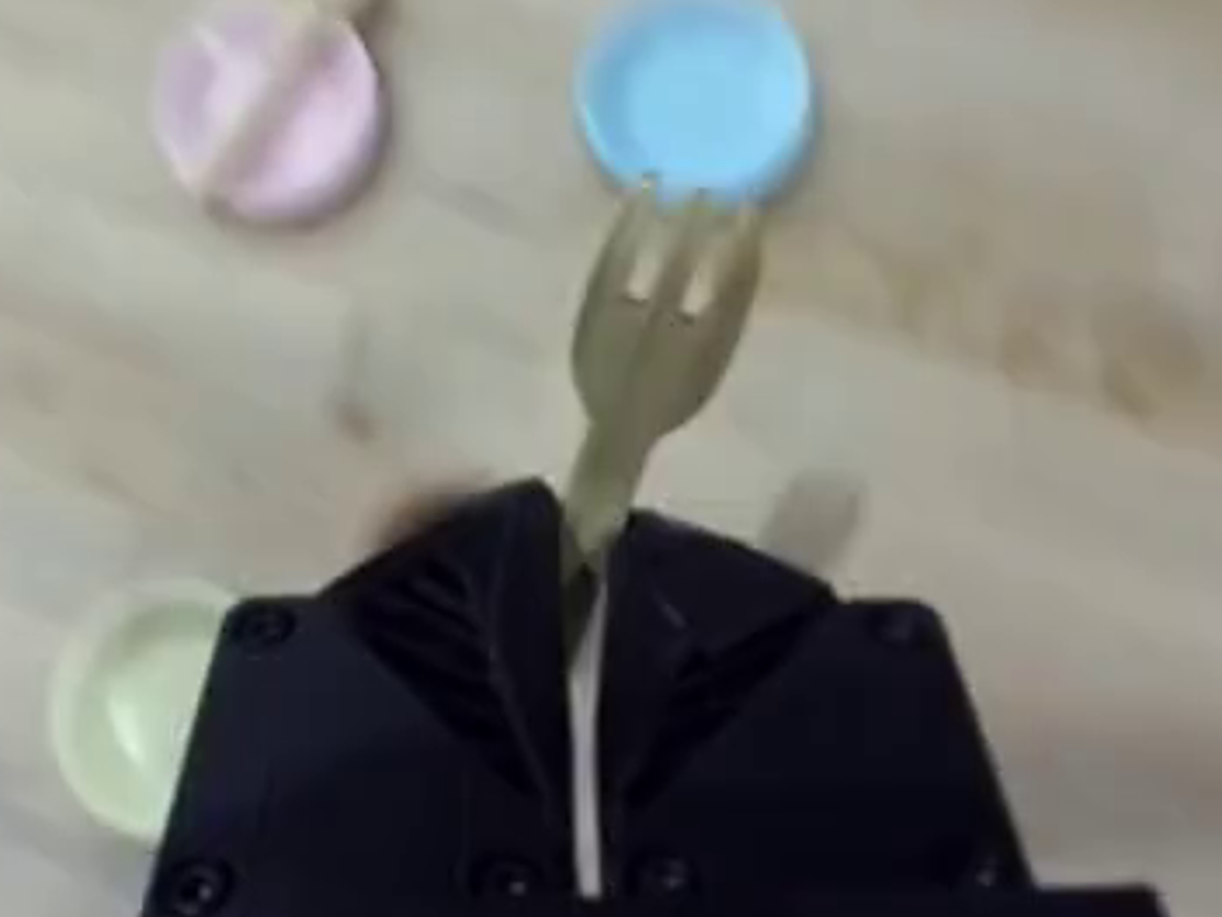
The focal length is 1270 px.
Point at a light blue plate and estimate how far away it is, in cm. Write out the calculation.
Position in the image: (692, 81)
Opposite edges: (578, 93), (810, 93)
Span in pixels = 810 - 578 = 232 px
Physical span: about 7.8 cm
Distance from the camera = focal length * physical span / span in pixels = 1270 * 7.8 / 232 = 42.7 cm
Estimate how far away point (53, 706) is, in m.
0.41
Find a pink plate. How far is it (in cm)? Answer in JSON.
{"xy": [307, 168], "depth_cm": 43.8}
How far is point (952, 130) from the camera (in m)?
0.43
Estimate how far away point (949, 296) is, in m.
0.42
